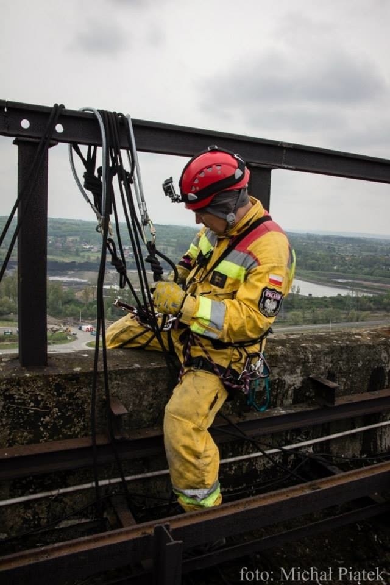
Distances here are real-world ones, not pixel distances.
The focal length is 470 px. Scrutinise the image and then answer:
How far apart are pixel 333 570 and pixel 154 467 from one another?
4.23 ft

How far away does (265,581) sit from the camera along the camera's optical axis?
2.79 m

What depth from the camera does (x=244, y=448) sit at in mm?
3527

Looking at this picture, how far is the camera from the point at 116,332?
348cm

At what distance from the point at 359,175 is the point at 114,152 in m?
2.17

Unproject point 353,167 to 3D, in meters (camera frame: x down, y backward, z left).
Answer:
(-1.02, -3.85, -1.30)

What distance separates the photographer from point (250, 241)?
2.80 metres

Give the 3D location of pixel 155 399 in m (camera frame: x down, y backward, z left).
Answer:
(0.73, -3.19, 0.27)

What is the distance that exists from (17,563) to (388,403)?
315 centimetres

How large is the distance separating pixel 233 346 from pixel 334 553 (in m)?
1.57

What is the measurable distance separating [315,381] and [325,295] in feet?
9.28

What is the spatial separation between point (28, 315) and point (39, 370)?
0.35 meters

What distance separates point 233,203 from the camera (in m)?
2.78

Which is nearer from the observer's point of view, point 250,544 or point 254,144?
point 250,544

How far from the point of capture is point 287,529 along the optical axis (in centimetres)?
323

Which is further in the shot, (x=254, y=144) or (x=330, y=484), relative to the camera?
(x=254, y=144)

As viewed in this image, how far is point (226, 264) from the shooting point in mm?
2830

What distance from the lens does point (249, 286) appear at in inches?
104

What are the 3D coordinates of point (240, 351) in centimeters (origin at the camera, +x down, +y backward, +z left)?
(36, -286, -28)

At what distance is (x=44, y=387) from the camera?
283 centimetres
